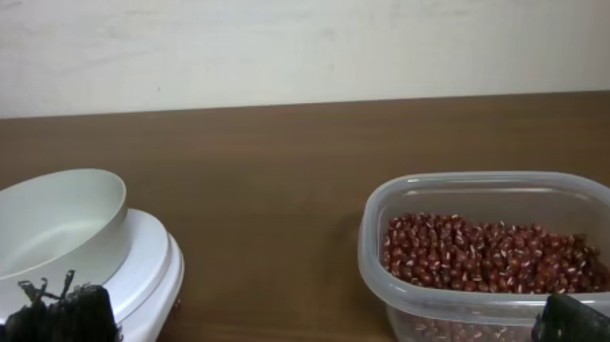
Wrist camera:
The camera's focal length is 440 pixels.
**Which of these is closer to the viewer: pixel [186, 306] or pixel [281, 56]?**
pixel [186, 306]

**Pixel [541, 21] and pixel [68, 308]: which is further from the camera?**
pixel [541, 21]

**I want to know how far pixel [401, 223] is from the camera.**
around 30.2 cm

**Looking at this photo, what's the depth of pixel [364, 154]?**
around 49.7 cm

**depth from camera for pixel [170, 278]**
around 33.2 cm

